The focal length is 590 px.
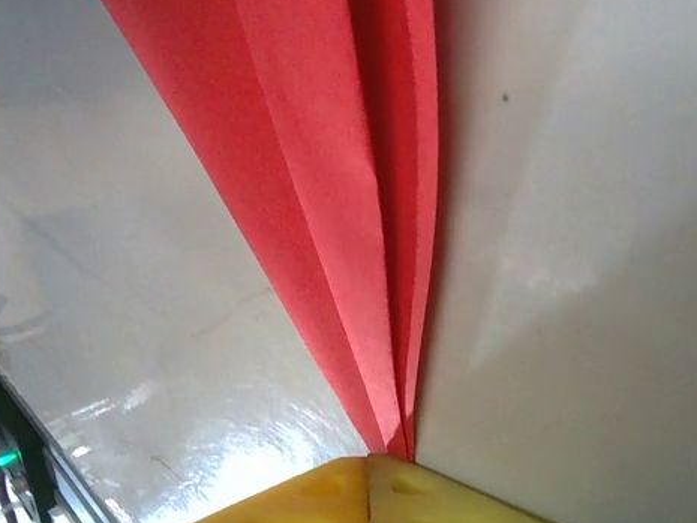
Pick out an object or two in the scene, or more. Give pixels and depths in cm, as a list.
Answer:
- layered red folds (333, 173): 7.5 cm

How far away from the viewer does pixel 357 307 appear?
0.266ft

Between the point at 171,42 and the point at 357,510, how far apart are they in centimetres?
7.7

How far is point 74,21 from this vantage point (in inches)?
5.00

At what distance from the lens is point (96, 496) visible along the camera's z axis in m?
0.249

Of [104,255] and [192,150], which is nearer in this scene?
[192,150]

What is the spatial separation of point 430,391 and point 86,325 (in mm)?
141

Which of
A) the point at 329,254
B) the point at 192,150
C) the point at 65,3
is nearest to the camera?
the point at 329,254

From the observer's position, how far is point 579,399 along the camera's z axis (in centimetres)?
6.2

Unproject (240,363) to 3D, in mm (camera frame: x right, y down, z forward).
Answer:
(-21, 20, 117)

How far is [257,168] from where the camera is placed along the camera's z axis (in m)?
0.090

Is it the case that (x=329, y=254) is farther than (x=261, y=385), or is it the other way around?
(x=261, y=385)

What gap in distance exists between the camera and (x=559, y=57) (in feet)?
0.175

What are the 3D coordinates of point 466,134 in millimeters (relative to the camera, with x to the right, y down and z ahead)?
(13, -14, 63)

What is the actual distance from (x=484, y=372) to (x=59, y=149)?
0.133m

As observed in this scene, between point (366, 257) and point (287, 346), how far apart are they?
33mm

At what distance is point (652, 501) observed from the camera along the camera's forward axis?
0.193 feet

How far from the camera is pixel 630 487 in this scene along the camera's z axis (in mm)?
60
